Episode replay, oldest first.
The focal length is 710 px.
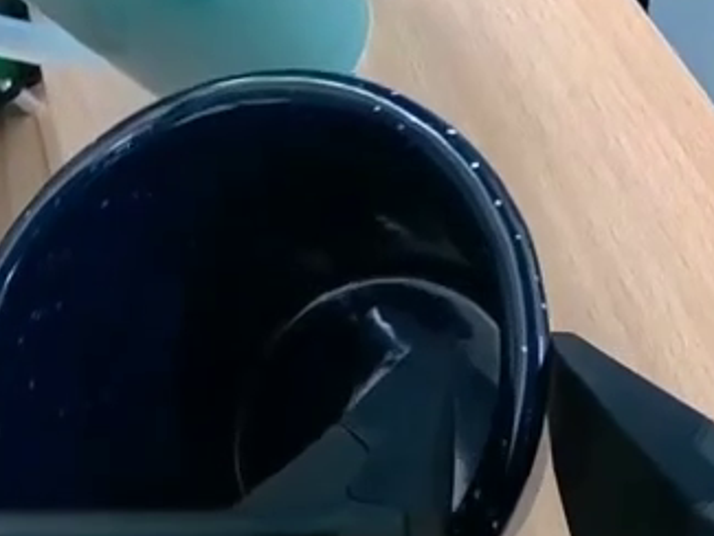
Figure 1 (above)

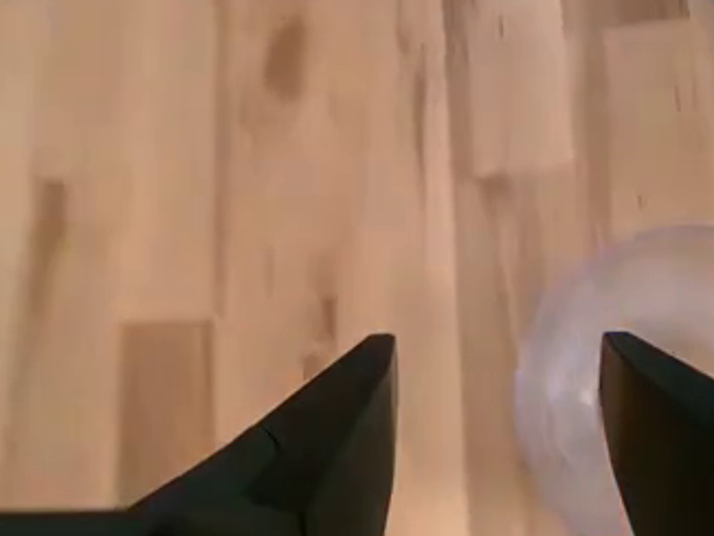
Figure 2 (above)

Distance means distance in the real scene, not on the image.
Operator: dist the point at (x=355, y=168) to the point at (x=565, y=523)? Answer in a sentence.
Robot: I'd say 0.144 m.
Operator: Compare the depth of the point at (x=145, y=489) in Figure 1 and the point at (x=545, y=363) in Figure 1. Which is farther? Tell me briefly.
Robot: the point at (x=145, y=489) in Figure 1
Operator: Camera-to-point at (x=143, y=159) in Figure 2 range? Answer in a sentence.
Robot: The camera is 0.301 m from the point at (x=143, y=159) in Figure 2.
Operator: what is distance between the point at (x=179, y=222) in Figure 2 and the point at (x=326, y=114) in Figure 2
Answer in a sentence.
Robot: It comes to 0.072 m.
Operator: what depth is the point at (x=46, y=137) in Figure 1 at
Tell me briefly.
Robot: Roughly 0.482 m.
